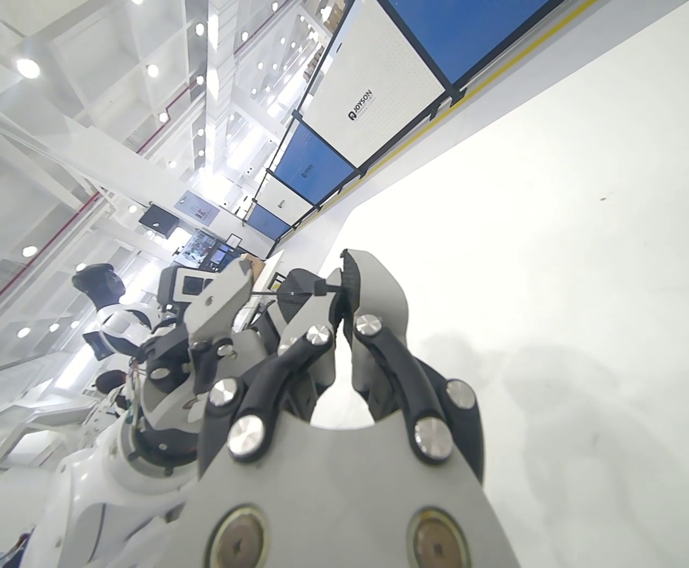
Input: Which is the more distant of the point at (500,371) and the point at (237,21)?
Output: point at (237,21)
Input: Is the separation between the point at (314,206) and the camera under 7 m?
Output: yes
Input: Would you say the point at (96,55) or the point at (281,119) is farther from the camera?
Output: point at (281,119)
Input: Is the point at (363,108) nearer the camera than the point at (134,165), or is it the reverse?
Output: point at (363,108)
